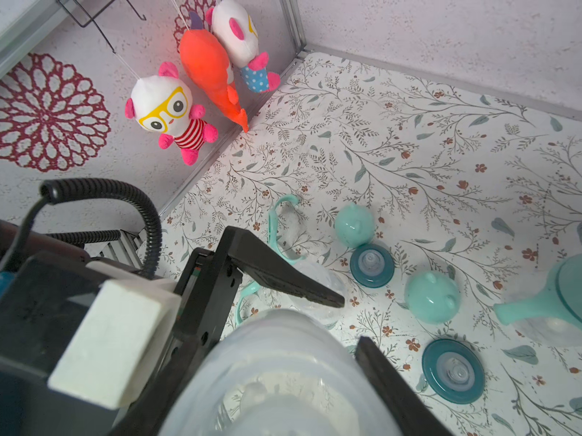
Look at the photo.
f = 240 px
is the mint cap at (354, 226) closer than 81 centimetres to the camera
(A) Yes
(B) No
A

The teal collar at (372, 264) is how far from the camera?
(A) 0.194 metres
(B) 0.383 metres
B

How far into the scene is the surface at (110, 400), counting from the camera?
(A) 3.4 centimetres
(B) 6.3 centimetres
B

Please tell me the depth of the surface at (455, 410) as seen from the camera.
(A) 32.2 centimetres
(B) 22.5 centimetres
A

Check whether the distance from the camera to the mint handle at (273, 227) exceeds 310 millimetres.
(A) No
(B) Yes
B

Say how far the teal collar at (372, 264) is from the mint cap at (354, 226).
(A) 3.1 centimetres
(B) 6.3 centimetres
B

